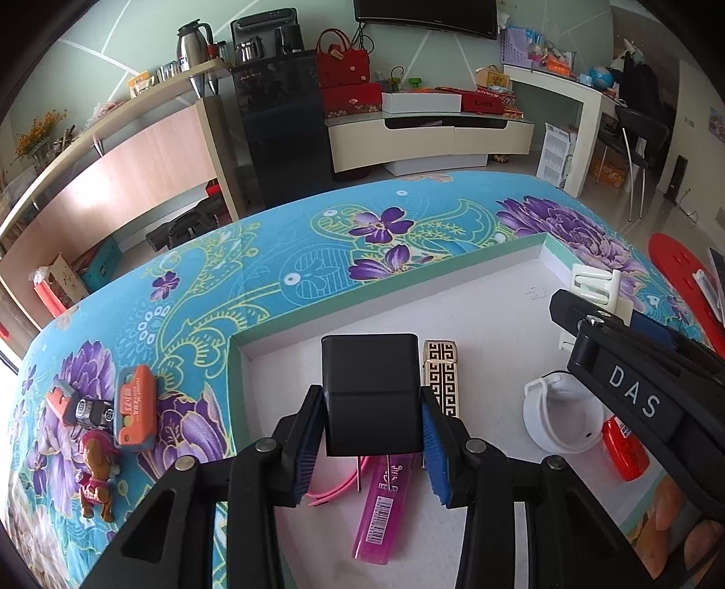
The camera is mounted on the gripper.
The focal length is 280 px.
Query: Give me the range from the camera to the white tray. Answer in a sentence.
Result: From the lens, the white tray is about 19.8 centimetres away.
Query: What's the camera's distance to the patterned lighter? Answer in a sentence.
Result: The distance from the camera to the patterned lighter is 15.3 centimetres.
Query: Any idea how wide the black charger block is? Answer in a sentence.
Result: From the image, the width of the black charger block is estimated at 3.7 centimetres.
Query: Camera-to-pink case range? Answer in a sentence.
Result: In camera coordinates, the pink case has a depth of 11.6 centimetres.
